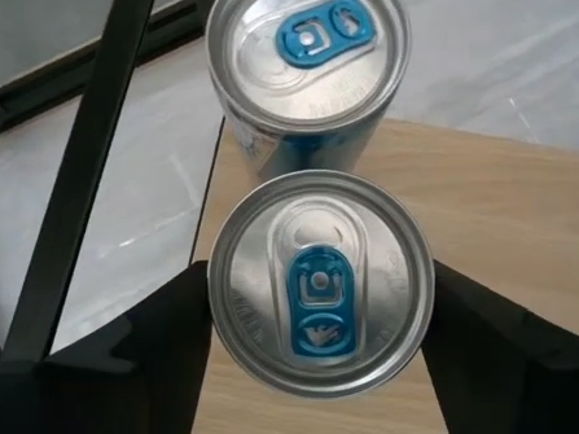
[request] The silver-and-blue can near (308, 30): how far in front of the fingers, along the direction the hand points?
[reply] Approx. 17 mm.
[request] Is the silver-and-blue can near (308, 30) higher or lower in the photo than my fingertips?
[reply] Higher.
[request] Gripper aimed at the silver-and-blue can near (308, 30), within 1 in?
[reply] No.
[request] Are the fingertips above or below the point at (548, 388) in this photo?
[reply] Above.
